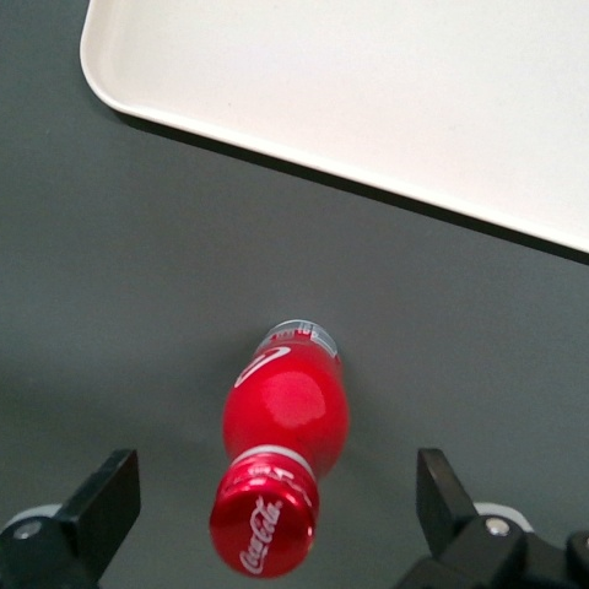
Q1. Should a person facing the camera turn left to look at the tray at pixel (530, 117)?
A1. yes

Q2. With columns numbered from the left edge, is the column shift that would bring the tray at pixel (530, 117) to the centre negative or positive?
A2. negative

